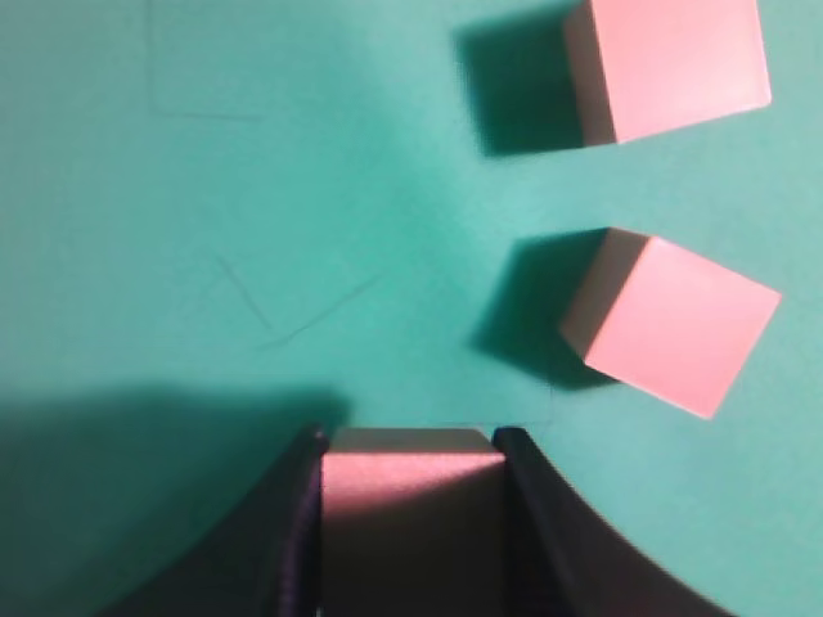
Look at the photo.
On screen, must the pink-topped cube at pixel (x=659, y=64) move down or up to reach the small matte pinkish-red cube at pixel (x=664, y=320)?
=> down
Does the small matte pinkish-red cube at pixel (x=664, y=320) measure narrower than 1.6 cm?
=> no
